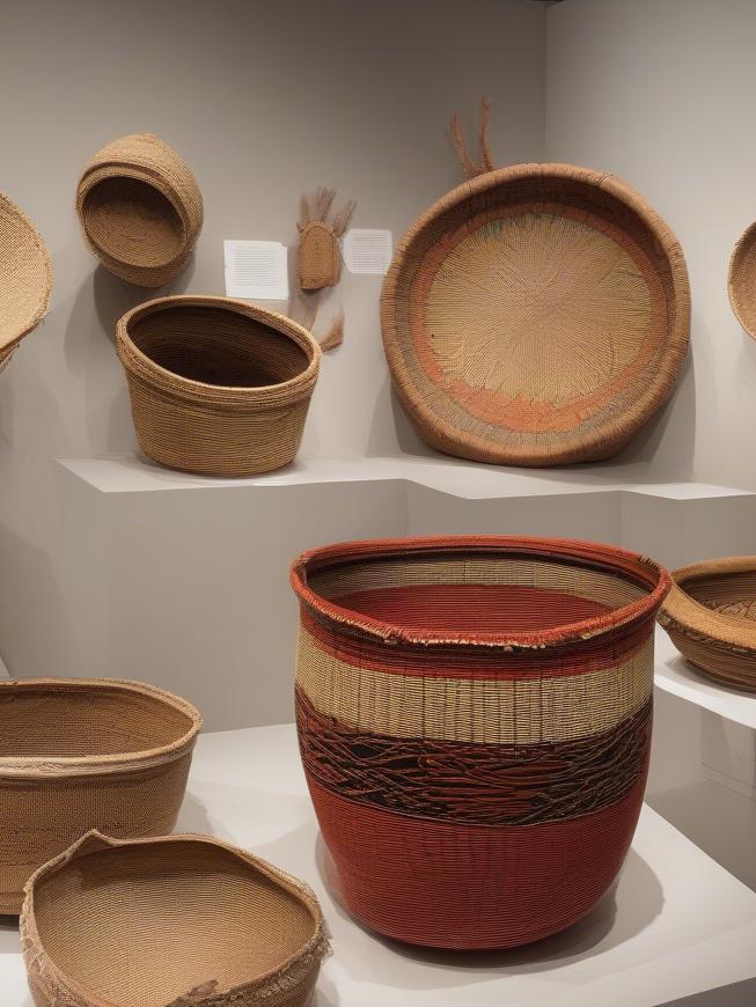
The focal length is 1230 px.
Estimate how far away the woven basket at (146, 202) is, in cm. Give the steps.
Endpoints: (139, 134), (139, 287)
Actual span ≈ 34.9 cm
Span in the image = 287 - 134 = 153 px
Depth = focal length * actual span / span in the image = 1230 * 34.9 / 153 = 280.6 cm
